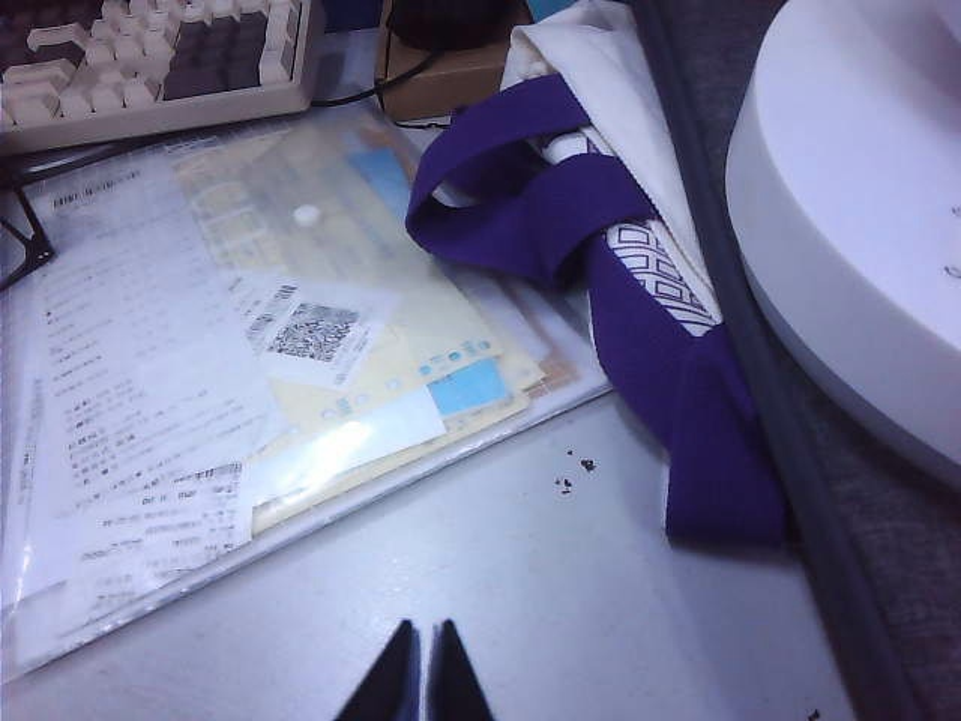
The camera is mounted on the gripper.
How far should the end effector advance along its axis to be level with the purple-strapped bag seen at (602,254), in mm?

163mm

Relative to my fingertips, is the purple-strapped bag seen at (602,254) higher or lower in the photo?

Higher

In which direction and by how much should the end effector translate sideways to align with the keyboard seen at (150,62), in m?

Left by 0.21m

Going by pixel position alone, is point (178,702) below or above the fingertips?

Below

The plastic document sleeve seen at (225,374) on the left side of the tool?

Yes

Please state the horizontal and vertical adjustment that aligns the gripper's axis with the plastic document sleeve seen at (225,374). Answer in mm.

Left by 95mm, down by 61mm

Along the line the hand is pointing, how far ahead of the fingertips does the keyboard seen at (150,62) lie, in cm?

40cm

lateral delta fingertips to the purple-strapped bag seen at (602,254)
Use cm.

Right by 5cm

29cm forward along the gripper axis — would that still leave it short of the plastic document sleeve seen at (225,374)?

No

